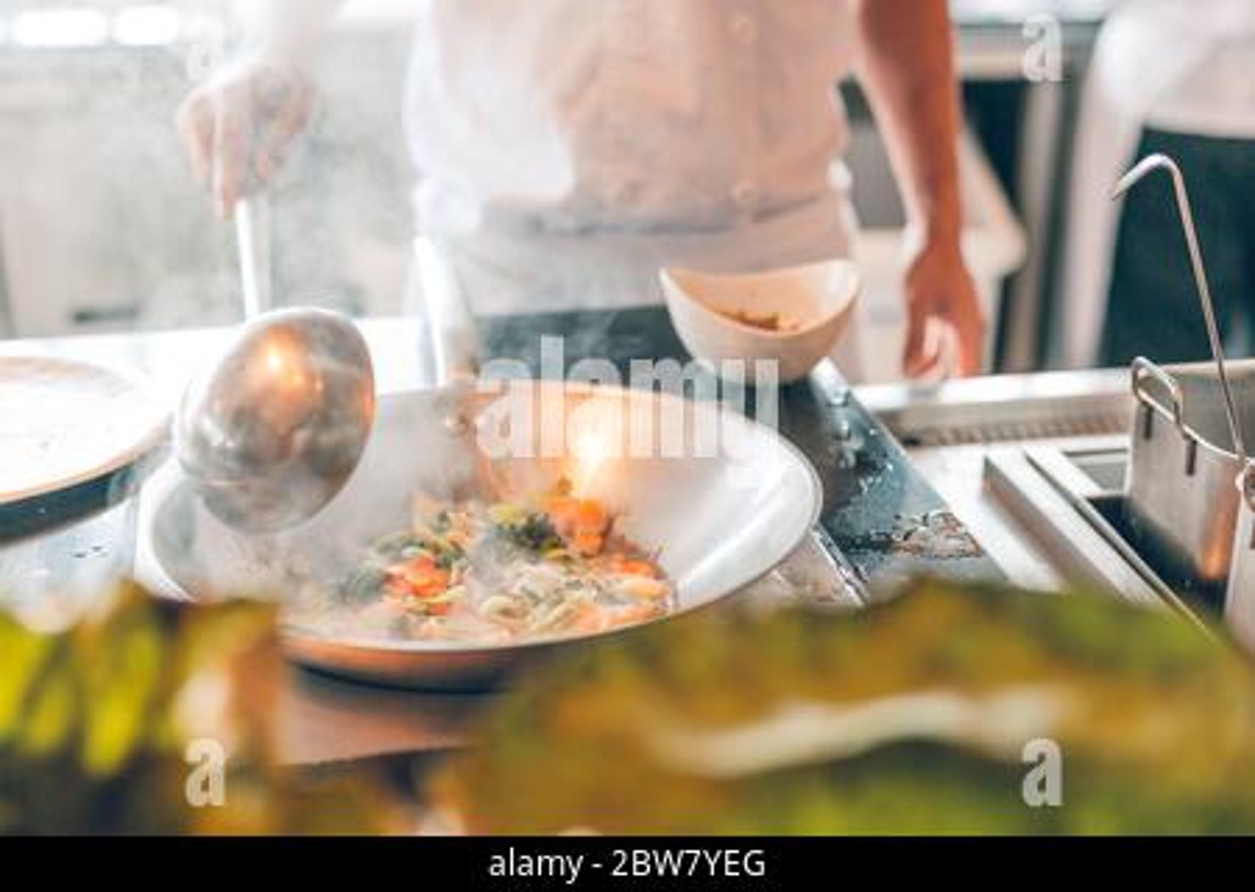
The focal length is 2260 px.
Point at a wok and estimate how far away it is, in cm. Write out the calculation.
Location: (506, 450)
Edges: (154, 567), (807, 466)
Apparent size = √((807 − 154)² + (567 − 466)²) = 661 px
Real size ≈ 38.3 cm
Depth = focal length × real size / apparent size = 2260 × 38.3 / 661 = 131.0 cm
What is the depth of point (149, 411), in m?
1.397
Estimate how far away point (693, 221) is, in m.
1.825
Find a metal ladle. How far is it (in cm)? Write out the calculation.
Location: (274, 402)
Edges: (263, 196), (266, 531)
Apparent size = √((266 − 263)² + (531 − 196)²) = 335 px
Real size ≈ 17.4 cm
Depth = focal length × real size / apparent size = 2260 × 17.4 / 335 = 117.4 cm
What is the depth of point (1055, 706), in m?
0.775
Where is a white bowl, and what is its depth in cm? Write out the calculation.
Location: (762, 296)
Edges: (673, 319), (852, 310)
Apparent size = √((852 − 673)² + (319 − 310)²) = 179 px
Real size ≈ 12.3 cm
Depth = focal length × real size / apparent size = 2260 × 12.3 / 179 = 155.3 cm
